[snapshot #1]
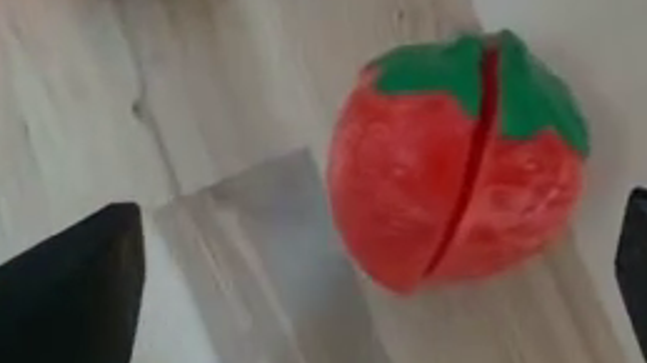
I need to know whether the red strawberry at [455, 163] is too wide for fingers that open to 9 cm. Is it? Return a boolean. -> False
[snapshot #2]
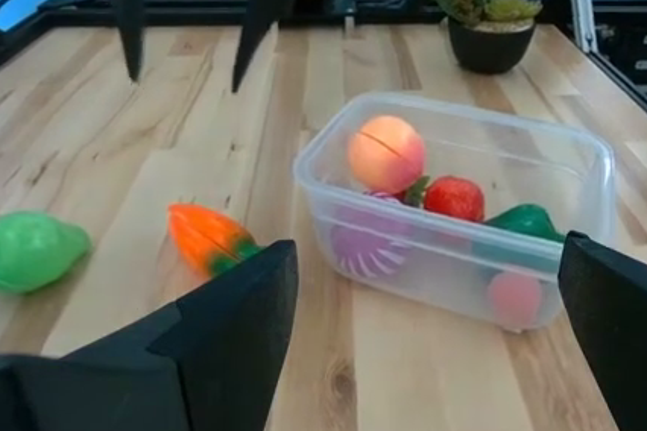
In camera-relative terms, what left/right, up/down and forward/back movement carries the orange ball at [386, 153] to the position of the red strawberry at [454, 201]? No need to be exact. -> Right by 5 cm, down by 3 cm and forward by 1 cm
